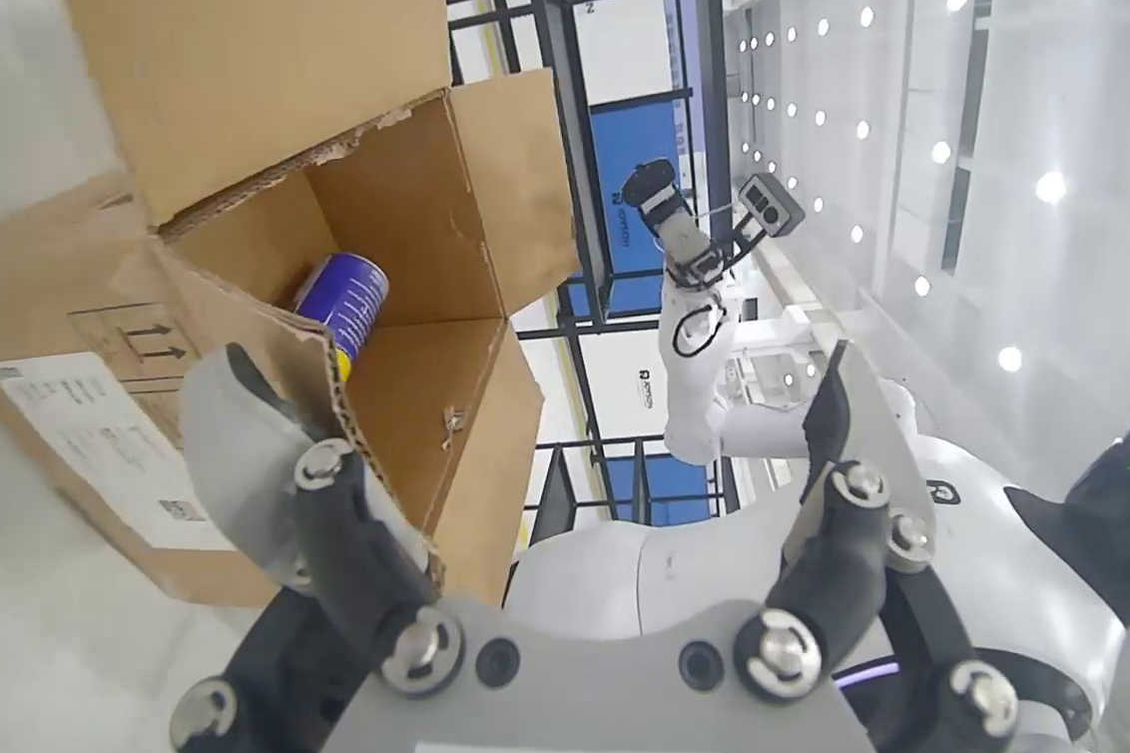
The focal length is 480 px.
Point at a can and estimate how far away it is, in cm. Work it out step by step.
Location: (344, 294)
Edge pixels: (299, 291), (372, 327)
Size in the image = sqrt((372 - 299)^2 + (327 - 291)^2) = 81 px
True size: about 6.5 cm
Depth = focal length * true size / size in the image = 480 * 6.5 / 81 = 38.5 cm
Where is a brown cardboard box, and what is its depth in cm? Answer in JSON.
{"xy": [256, 0], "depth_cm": 16.4}
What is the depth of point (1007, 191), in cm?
364.1
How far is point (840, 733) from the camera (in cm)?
5.0
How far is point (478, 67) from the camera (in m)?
2.664
